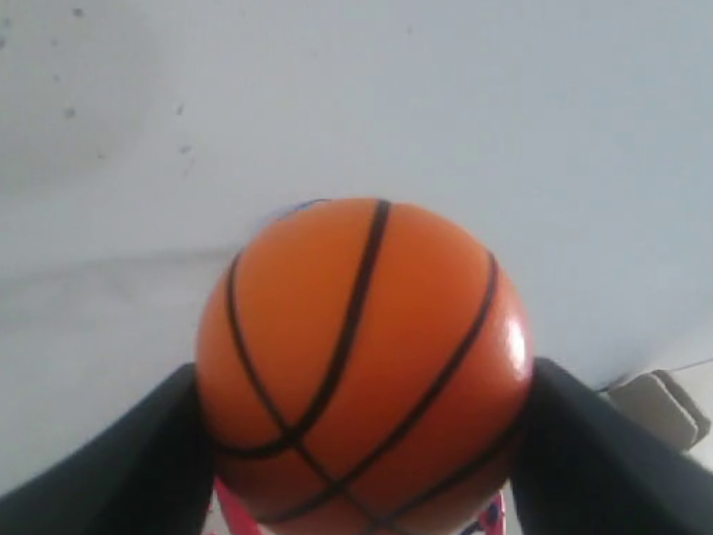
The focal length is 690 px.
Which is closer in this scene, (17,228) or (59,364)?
(17,228)

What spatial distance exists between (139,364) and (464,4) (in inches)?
6.17

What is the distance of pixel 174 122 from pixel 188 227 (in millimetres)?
40

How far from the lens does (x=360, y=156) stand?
0.674 ft

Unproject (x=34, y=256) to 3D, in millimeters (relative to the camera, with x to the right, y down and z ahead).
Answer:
(-80, -3, 173)

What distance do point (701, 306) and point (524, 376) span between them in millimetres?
625

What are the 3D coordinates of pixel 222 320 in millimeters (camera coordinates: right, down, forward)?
(-18, 7, 95)

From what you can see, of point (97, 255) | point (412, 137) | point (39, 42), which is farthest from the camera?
point (412, 137)

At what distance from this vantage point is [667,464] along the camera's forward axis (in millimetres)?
82

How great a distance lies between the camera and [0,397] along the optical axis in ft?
0.703

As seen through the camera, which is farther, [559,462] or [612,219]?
[612,219]

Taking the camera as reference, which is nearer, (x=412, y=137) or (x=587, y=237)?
(x=412, y=137)

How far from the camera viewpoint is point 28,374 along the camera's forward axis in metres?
0.213

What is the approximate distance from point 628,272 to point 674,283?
0.379 ft

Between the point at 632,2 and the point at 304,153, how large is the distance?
0.111 m

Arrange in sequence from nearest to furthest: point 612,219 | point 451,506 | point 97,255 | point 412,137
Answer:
point 451,506 < point 97,255 < point 412,137 < point 612,219

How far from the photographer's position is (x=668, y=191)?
359 mm

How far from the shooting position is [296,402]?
88 mm

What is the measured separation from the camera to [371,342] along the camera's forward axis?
86mm

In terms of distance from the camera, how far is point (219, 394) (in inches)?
3.75

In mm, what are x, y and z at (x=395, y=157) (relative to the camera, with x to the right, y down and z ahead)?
(12, -34, 215)

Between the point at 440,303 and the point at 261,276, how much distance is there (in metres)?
0.025

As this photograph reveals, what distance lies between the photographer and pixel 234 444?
0.095 metres
